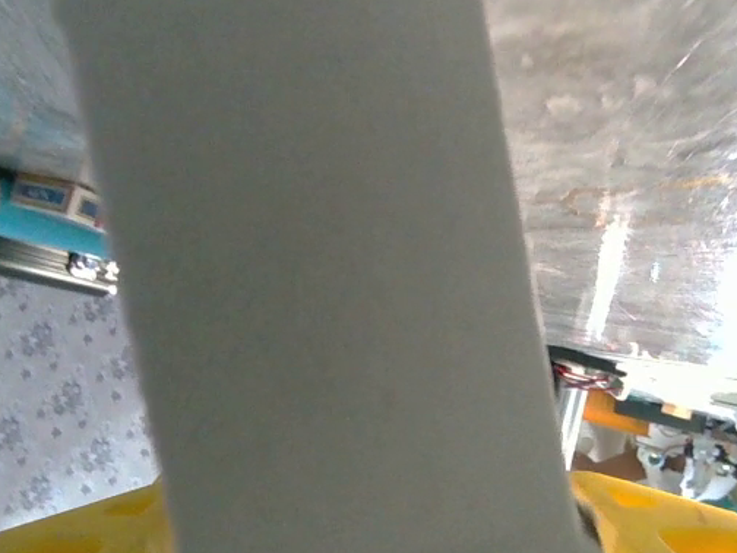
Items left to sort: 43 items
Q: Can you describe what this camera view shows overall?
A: A plain grey, flat-sided object fills the middle of the view, with yellow gripper parts at the two bottom corners. Behind it is a shiny, scuffed silvery surface. A floral-patterned surface shows at the lower left, and wires and assorted parts show at the lower right.
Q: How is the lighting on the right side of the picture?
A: It is bright, with strong white glare reflecting off the shiny surface.
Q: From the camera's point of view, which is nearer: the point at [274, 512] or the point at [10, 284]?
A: point at [274, 512]
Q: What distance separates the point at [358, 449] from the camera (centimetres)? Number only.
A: 5.7
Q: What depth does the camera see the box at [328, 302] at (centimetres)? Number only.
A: 5.5
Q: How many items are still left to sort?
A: 43 items
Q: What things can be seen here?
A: A large grey object, yellow gripper parts, a shiny silvery surface, a floral-patterned surface, a blue-green strip, a metal rail and some wires.
